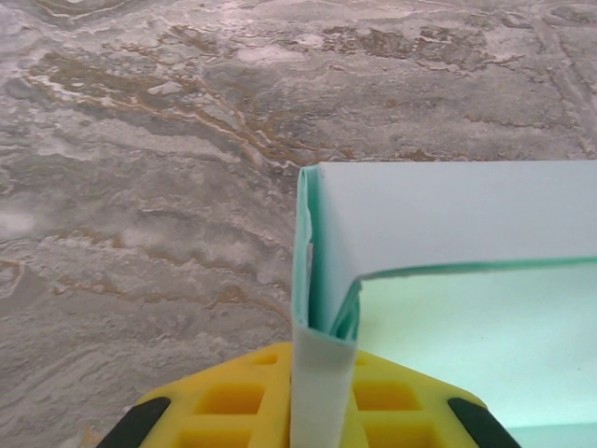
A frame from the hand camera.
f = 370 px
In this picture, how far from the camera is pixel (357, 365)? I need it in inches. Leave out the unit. 3.0
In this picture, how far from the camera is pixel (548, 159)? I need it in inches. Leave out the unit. 8.2
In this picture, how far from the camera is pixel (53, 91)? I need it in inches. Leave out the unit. 6.9
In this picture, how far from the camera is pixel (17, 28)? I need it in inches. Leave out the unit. 7.5
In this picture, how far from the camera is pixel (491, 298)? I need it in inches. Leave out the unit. 3.7
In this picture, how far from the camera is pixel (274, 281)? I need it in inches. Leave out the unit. 5.9
